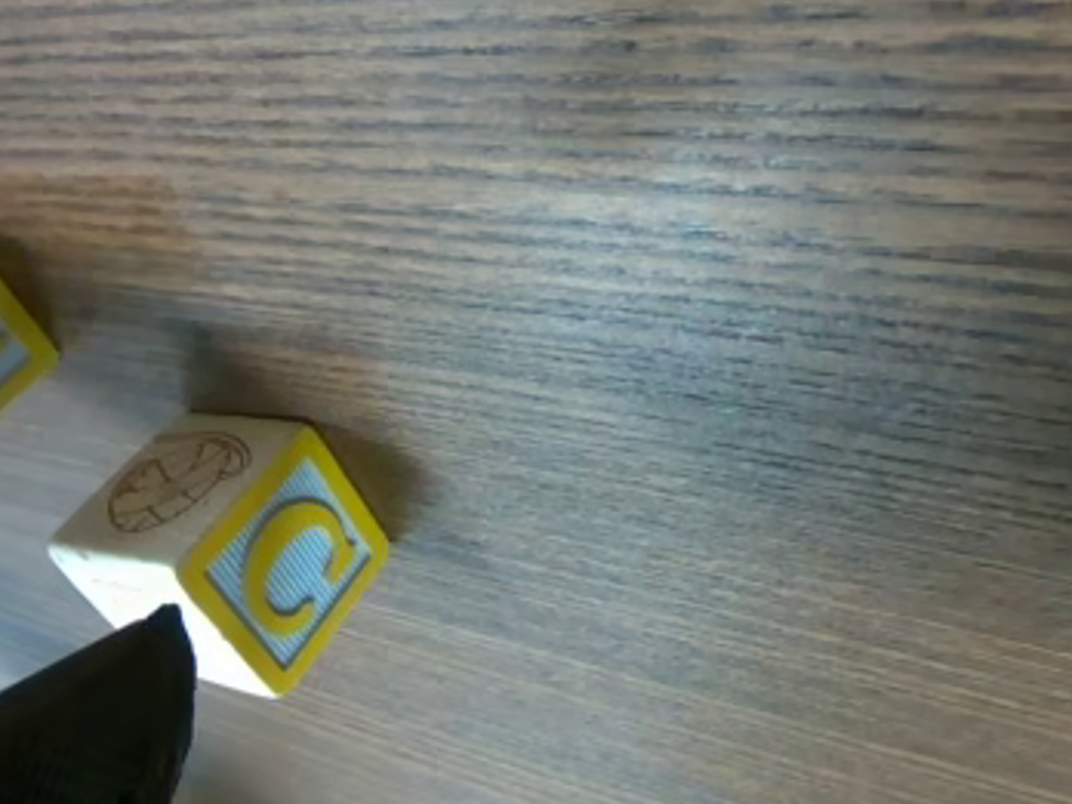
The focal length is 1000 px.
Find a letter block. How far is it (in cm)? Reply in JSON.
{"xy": [229, 534], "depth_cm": 13.6}
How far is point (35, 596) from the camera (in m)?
0.272
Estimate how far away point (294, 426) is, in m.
0.150
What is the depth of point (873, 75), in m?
0.080
